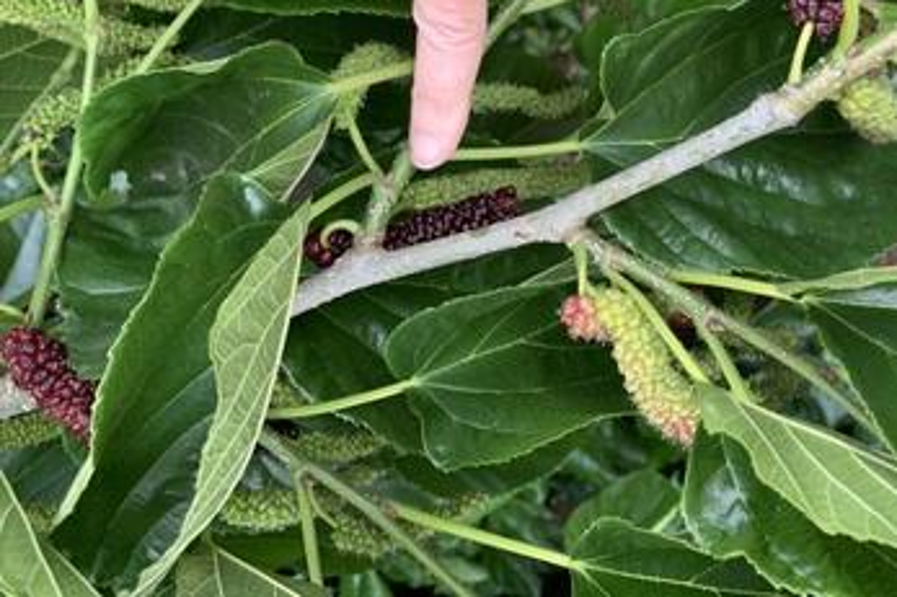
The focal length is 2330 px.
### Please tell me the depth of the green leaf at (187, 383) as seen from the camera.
Roughly 23.2 inches

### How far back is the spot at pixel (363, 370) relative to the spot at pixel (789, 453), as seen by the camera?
Roughly 4.3 inches

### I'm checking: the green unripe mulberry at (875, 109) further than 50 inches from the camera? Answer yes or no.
No

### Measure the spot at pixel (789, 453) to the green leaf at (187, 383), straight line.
Roughly 6.2 inches

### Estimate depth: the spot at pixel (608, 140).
Roughly 24.0 inches

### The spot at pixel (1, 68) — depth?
Roughly 25.9 inches

